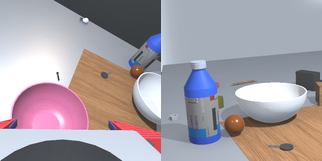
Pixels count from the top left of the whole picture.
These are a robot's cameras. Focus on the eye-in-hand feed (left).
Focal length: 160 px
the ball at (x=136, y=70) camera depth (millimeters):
535
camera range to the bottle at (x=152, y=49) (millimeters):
521
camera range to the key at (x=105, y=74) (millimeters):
512
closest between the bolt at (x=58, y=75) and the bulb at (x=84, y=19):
bolt
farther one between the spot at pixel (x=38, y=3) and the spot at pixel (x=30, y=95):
spot at pixel (x=38, y=3)
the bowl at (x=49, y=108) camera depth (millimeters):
363
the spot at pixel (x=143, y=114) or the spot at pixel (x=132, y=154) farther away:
spot at pixel (x=143, y=114)
